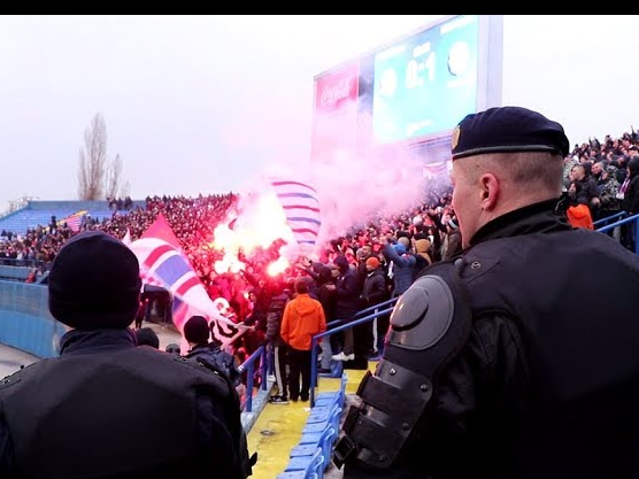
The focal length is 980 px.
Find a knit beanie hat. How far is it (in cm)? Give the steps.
Location: (94, 283)
Edges: (93, 231), (94, 327)
Size in the image = sqrt((94 - 93)^2 + (327 - 231)^2) = 96 px
Physical size ≈ 23.3 cm
Depth = focal length * physical size / size in the image = 980 * 23.3 / 96 = 237.9 cm
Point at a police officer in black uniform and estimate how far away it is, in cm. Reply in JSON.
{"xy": [514, 341], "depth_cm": 214.8}
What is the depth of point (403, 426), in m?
2.144
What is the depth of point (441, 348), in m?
2.146
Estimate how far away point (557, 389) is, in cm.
214.6
